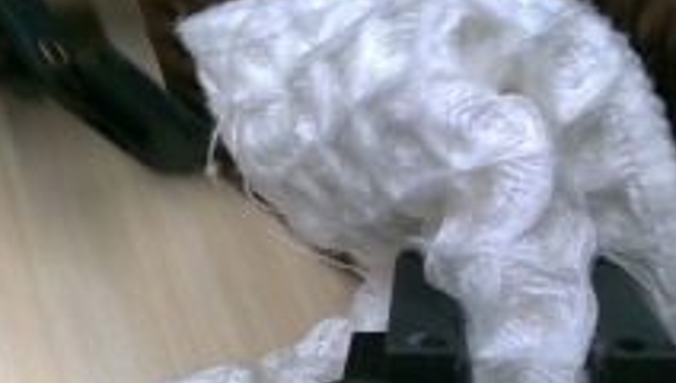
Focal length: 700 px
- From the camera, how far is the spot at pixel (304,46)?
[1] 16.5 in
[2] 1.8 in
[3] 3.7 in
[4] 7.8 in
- [3]
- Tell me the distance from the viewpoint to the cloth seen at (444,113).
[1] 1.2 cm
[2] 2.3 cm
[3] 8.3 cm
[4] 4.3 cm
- [3]
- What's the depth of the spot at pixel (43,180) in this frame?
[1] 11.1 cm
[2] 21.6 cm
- [2]
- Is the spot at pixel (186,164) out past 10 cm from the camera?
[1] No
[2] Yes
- [2]
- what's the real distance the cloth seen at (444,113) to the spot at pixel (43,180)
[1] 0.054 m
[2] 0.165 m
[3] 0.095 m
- [2]
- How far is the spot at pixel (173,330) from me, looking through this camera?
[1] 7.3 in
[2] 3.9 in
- [1]
